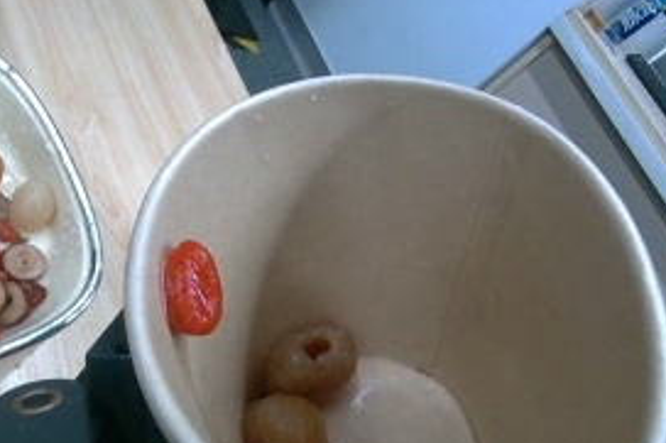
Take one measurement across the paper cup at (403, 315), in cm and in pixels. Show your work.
Real size: about 7.1 cm
Opposite edges: (126, 315), (664, 315)
Size in pixels = 664 - 126 = 538 px
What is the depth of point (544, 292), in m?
0.094
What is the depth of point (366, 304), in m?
0.150
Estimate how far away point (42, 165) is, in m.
0.220
